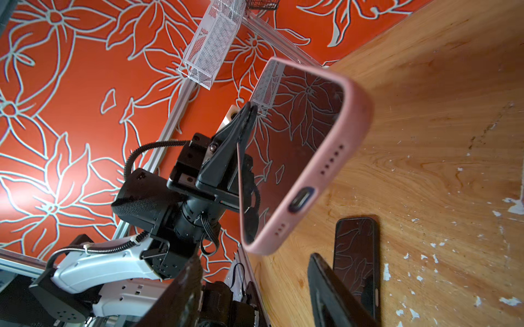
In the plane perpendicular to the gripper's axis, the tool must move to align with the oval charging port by 1.6 cm right and 5.0 cm up.
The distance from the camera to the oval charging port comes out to 6.0 cm.
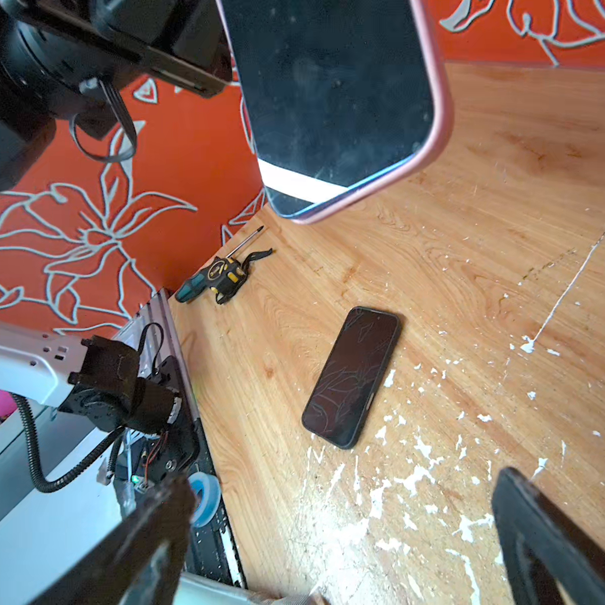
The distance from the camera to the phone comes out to 38.5 cm.
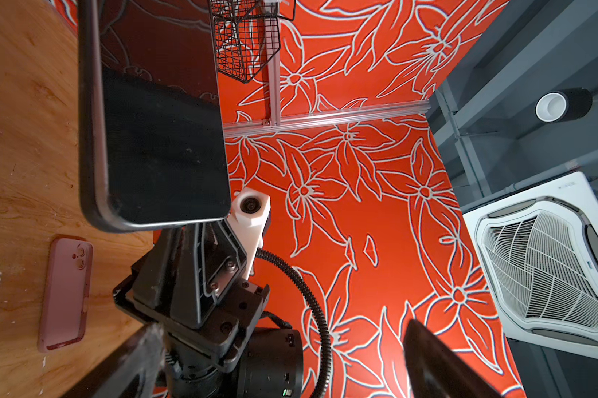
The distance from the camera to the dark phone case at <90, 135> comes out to 9.2 cm.
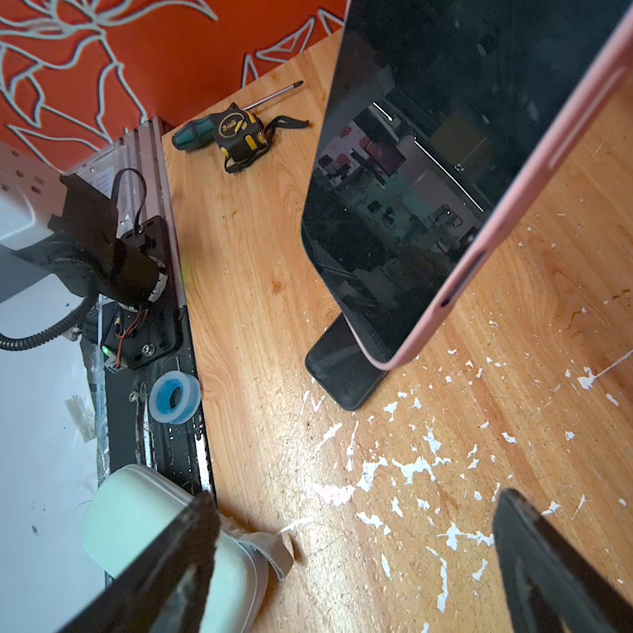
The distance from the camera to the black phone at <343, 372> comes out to 34.0 cm.
